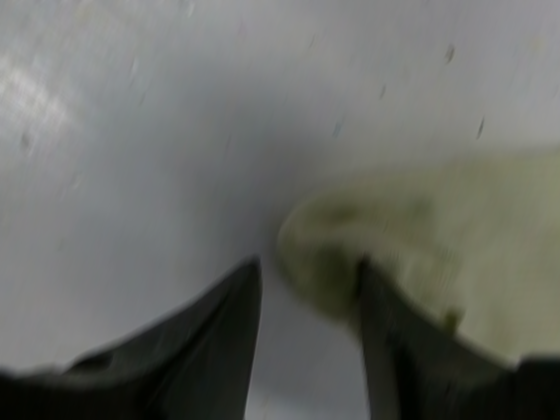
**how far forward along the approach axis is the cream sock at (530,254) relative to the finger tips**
roughly 2.0 cm

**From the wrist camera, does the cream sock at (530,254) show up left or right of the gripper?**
right

